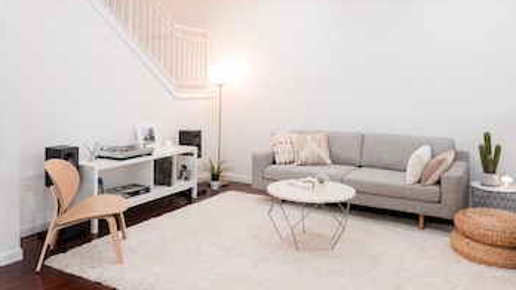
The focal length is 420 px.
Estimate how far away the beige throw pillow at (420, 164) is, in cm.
411.7
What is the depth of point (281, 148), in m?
4.945
